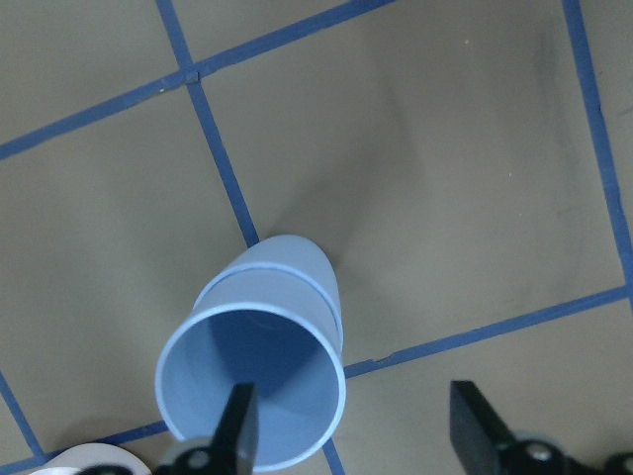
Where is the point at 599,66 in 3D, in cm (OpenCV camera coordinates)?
(17.8, -10.9, 28.8)

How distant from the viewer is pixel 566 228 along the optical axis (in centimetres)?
31.2

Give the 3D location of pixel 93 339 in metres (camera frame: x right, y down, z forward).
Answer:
(-0.173, 0.078, 0.354)

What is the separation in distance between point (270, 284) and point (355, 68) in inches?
6.34

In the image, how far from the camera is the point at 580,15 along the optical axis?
0.925 ft

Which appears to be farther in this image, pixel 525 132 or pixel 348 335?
pixel 348 335

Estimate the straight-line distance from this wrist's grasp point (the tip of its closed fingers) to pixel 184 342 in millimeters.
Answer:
99

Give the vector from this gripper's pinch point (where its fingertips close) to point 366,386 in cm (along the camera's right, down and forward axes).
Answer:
(2.5, 5.4, 18.8)

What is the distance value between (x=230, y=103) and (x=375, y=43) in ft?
0.334

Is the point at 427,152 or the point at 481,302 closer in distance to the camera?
the point at 427,152

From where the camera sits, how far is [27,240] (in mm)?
339

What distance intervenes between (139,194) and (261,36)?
0.137 m

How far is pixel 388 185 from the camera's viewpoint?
0.313 meters

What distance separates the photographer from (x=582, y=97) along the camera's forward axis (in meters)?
0.293

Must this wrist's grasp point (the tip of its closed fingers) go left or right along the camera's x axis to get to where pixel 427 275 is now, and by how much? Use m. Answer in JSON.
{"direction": "right", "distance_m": 0.066}

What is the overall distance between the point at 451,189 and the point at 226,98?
163mm

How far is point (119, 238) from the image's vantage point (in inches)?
13.15

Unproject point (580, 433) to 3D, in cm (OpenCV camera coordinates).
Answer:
(19.9, 14.8, 34.6)

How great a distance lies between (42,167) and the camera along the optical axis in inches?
12.78

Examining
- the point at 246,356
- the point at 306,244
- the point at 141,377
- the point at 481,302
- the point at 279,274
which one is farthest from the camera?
the point at 141,377

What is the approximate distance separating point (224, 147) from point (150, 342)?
160 millimetres

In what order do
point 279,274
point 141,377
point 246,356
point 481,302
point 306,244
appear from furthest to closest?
point 141,377, point 481,302, point 306,244, point 246,356, point 279,274

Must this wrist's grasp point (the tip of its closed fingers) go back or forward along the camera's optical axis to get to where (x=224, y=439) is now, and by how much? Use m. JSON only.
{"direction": "back", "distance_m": 0.043}

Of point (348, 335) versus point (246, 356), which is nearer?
point (246, 356)

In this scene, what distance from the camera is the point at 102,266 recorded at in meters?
0.340

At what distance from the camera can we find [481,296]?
32.7 cm

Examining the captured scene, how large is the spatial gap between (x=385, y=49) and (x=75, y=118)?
213 millimetres
